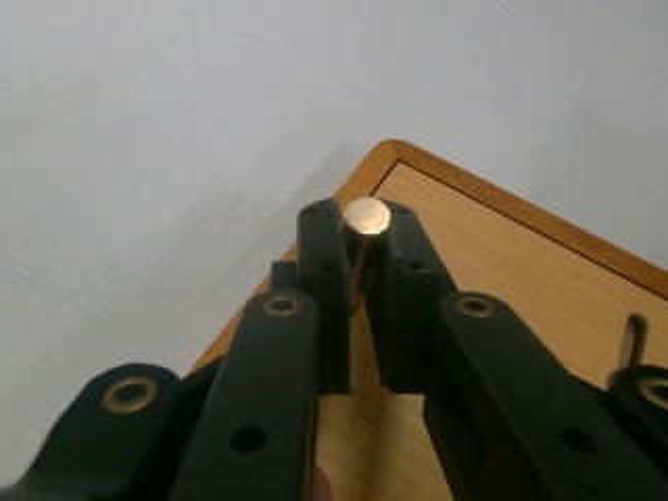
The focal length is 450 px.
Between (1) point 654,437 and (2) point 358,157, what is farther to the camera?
(2) point 358,157

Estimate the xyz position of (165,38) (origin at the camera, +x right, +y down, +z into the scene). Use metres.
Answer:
(-0.060, -0.076, 0.160)

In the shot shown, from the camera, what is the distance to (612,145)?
0.219 meters

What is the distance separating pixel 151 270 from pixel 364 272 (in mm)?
63

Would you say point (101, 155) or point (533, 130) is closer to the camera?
point (101, 155)

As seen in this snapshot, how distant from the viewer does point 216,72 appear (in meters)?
0.161

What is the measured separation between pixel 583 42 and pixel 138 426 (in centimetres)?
29.2

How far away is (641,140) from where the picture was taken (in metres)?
0.228

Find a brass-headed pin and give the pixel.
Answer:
(366, 216)

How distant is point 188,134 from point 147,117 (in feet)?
0.046

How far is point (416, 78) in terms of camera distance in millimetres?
194

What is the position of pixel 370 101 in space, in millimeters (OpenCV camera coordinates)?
(14, -59, 179)

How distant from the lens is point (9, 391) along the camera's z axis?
3.97 inches

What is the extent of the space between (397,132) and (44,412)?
0.144 m

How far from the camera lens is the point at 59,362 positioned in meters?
0.107

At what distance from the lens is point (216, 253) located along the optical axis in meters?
0.132

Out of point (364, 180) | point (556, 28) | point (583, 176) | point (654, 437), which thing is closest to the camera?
point (654, 437)

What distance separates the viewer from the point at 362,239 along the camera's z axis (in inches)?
3.60
